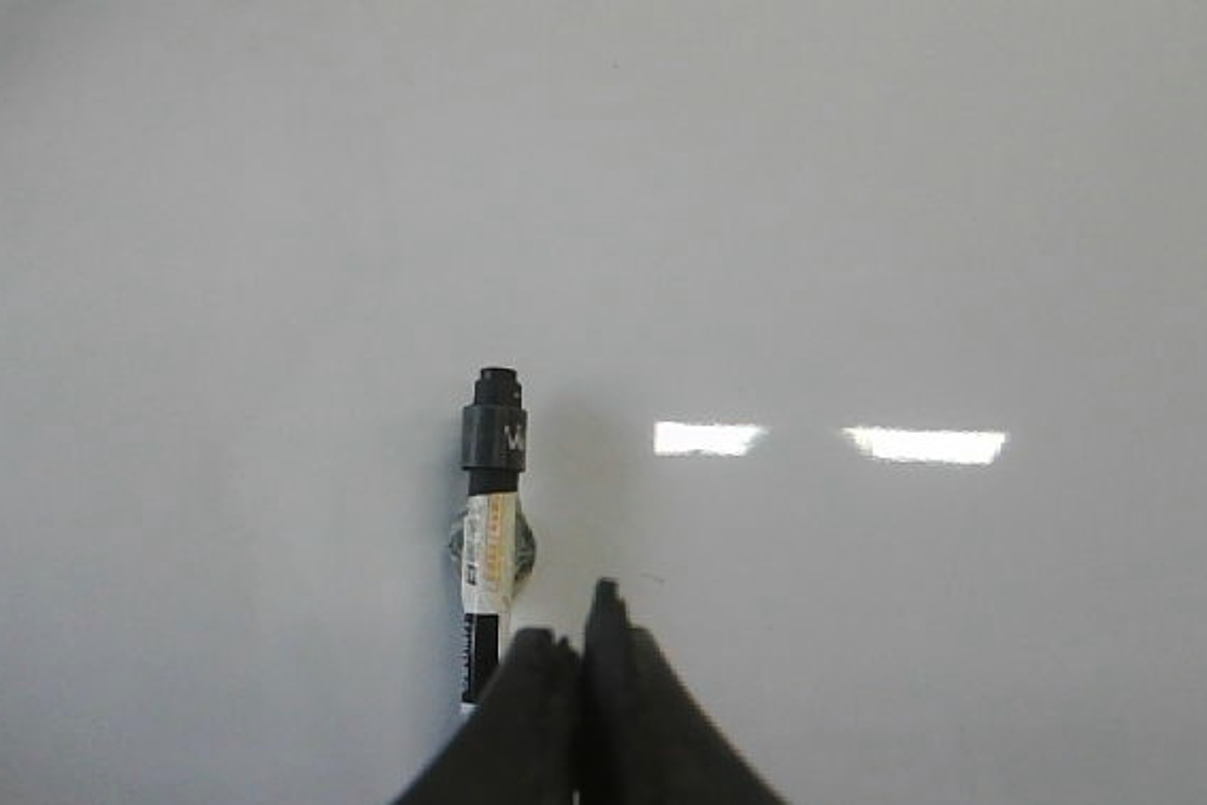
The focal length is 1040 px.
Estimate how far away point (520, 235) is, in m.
0.372
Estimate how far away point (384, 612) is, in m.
0.360
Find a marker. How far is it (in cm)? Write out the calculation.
Position in the image: (492, 420)
Edges: (463, 538), (514, 539)
Apparent size = sqrt((514 - 463)^2 + (539 - 538)^2) = 51 px
Actual size ≈ 1.7 cm
Depth = focal length * actual size / apparent size = 1040 * 1.7 / 51 = 34.7 cm
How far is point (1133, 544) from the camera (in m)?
0.360
